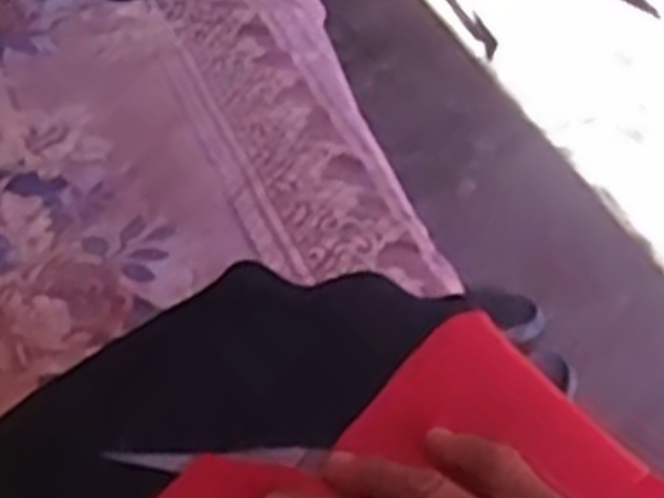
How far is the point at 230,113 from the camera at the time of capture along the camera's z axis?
1120mm

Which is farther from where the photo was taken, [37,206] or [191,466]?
[37,206]

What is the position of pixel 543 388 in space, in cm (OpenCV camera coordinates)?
(8.8, 5.8, 46.7)

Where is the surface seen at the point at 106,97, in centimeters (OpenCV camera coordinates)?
(-23.1, -15.5, 115.9)

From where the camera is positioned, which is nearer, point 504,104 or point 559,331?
point 559,331

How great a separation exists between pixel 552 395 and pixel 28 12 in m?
1.02

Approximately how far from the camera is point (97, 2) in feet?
4.36

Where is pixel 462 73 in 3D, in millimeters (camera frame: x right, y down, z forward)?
(262, -352, 2249)

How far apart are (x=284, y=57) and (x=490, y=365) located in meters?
0.78

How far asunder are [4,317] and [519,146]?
4.124ft

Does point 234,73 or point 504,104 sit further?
point 504,104

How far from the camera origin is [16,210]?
102.8cm

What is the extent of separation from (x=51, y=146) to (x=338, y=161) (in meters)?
0.29

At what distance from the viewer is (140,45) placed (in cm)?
123.4

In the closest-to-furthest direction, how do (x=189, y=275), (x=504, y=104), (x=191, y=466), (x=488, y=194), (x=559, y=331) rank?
1. (x=191, y=466)
2. (x=189, y=275)
3. (x=559, y=331)
4. (x=488, y=194)
5. (x=504, y=104)

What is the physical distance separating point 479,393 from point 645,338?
119.8cm

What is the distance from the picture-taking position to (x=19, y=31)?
4.205 ft

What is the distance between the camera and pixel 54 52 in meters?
1.24

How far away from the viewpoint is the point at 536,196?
1873 millimetres

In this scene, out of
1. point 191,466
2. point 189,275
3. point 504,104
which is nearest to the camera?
point 191,466

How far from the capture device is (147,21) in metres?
1.28

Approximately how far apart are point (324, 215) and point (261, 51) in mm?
302

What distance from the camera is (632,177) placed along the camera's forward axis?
189.2 cm
